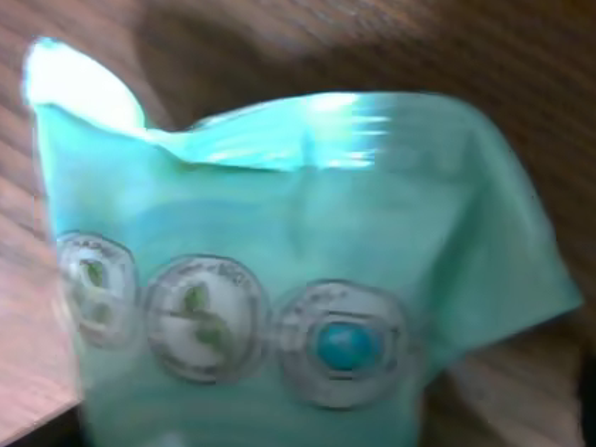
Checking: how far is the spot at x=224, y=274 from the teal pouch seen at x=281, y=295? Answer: Around 0.3 inches, point to point.
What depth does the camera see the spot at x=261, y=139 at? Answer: It's about 3.0 inches away.
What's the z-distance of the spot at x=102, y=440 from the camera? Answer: I'd say 2.6 inches.
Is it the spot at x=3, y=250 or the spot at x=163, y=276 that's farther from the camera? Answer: The spot at x=3, y=250 lies farther out.
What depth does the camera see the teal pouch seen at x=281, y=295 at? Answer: Roughly 2.4 inches.
